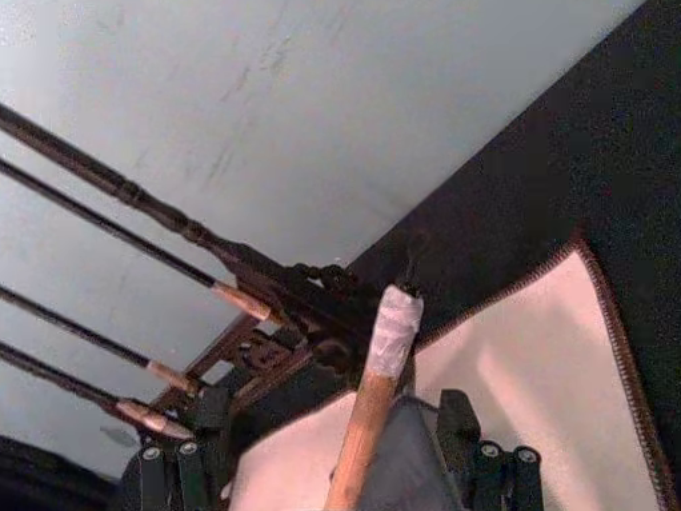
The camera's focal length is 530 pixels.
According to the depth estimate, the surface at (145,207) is 27.8 cm from the camera.
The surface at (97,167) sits 26.7 cm from the camera.
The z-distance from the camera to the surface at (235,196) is 48.3 cm.
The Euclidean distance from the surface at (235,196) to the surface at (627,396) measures 36.2 cm.
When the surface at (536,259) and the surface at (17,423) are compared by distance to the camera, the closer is the surface at (536,259).
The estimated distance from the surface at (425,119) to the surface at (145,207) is 22.8 cm.
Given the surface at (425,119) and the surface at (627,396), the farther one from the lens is the surface at (425,119).
